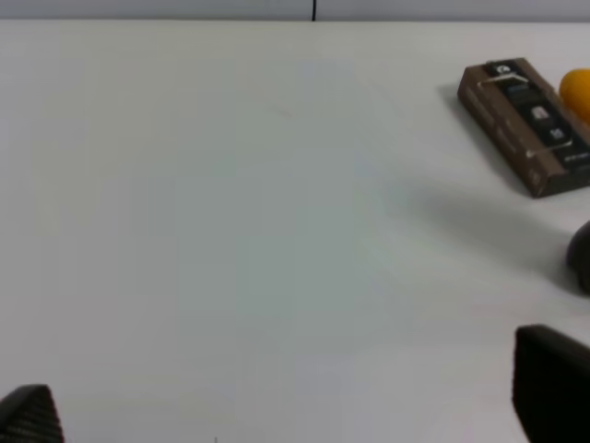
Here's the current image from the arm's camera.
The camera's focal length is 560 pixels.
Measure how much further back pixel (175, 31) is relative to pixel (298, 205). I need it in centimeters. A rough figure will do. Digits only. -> 16
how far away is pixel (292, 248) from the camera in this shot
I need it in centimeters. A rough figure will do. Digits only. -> 45
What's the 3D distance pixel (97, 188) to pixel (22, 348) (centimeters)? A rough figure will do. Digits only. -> 15
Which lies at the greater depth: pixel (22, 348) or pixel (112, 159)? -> pixel (112, 159)
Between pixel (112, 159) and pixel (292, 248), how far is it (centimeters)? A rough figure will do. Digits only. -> 19
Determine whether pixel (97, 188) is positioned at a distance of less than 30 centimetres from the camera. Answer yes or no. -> no
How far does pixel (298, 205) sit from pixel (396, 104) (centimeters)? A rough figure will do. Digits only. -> 17
